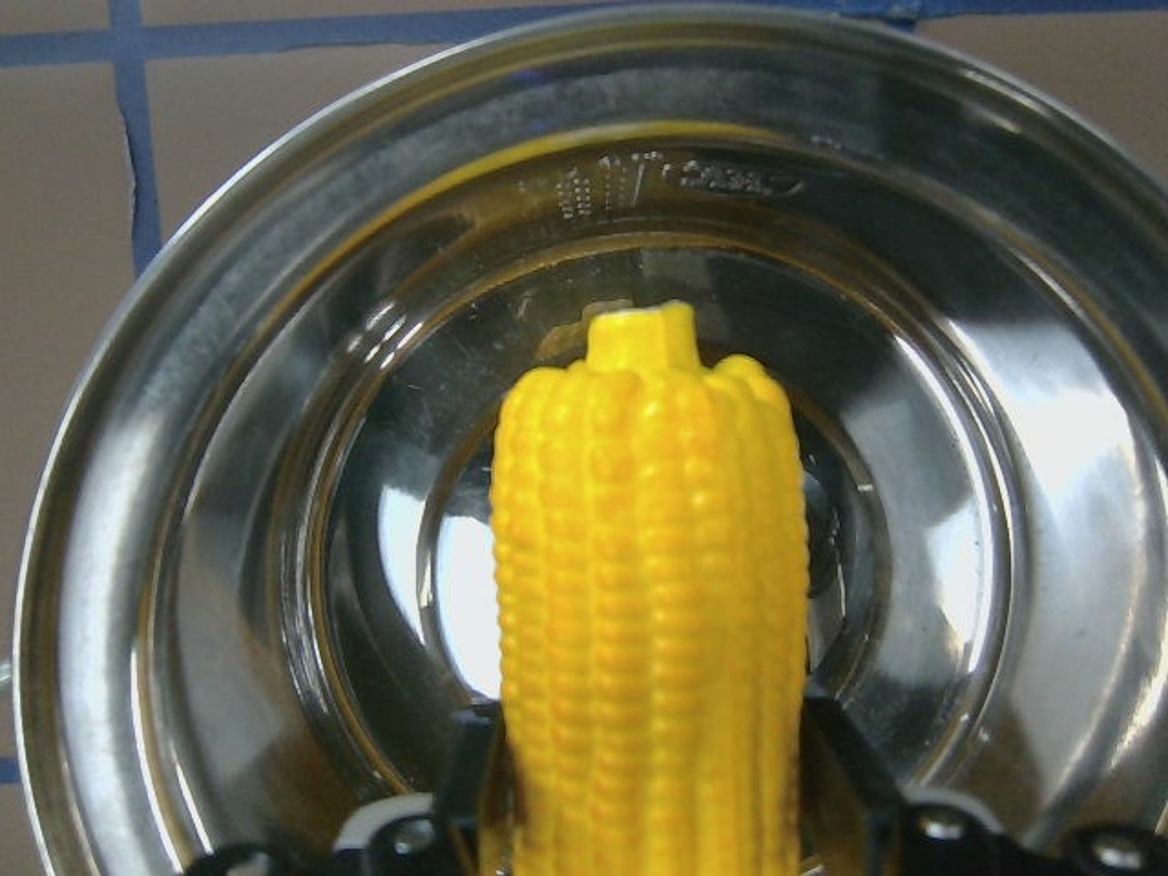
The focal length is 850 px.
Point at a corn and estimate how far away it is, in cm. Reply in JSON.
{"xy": [646, 491], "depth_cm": 13.3}
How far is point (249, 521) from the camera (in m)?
0.194
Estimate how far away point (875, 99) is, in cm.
14.7
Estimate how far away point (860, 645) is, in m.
0.245
